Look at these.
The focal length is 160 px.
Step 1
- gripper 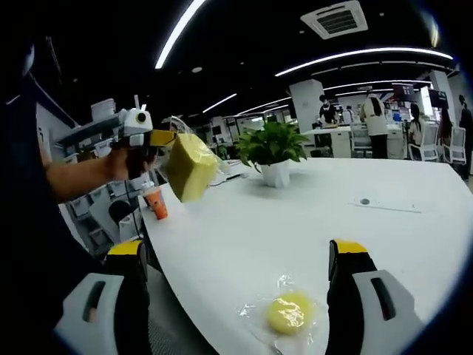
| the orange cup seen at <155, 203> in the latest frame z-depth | 68.2 centimetres |
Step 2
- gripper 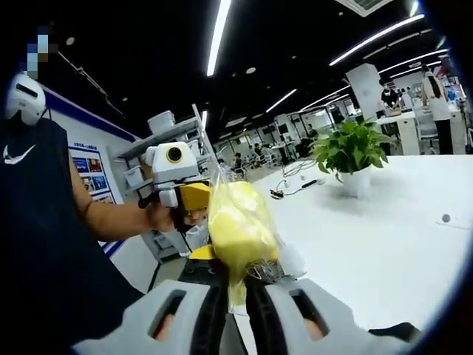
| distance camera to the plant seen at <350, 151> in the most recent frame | 47.1 centimetres |
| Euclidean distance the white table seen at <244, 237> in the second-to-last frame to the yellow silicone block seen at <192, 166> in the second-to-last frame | 34.6 centimetres |
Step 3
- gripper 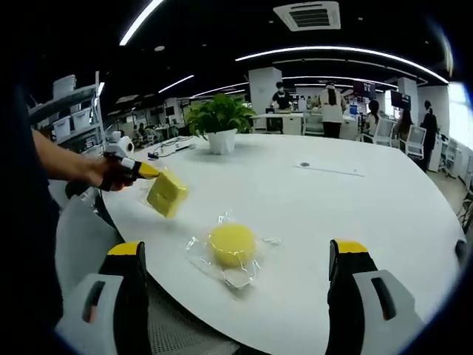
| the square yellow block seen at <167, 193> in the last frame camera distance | 30.5 centimetres |
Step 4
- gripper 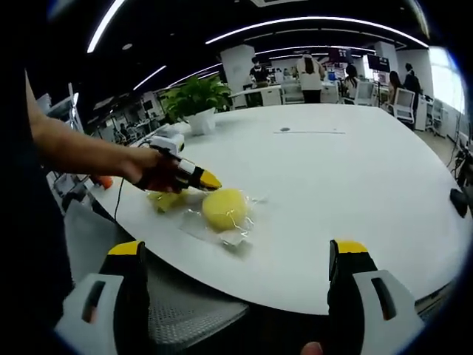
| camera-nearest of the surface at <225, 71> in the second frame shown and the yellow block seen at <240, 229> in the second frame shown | the yellow block seen at <240, 229> in the second frame shown |
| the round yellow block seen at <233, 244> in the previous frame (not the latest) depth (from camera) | 23.5 centimetres |
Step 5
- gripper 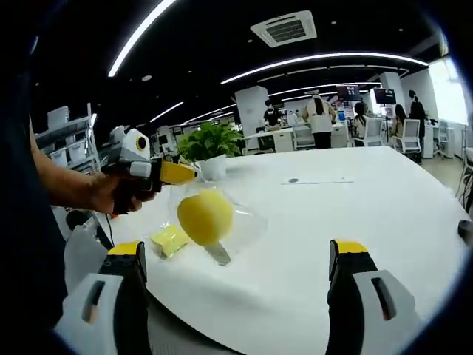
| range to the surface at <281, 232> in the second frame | 58.5 centimetres |
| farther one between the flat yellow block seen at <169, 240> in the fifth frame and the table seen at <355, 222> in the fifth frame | the flat yellow block |
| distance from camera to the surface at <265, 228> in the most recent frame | 37.3 centimetres |
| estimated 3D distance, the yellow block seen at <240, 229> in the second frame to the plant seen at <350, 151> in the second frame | 58.6 centimetres |
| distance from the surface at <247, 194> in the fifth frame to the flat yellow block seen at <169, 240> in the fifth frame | 34.1 centimetres |
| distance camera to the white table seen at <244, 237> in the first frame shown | 46.1 centimetres |
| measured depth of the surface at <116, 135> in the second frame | 216.9 centimetres |
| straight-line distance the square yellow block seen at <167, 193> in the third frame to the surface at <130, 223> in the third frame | 20.1 centimetres |
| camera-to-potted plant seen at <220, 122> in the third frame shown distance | 74.6 centimetres |
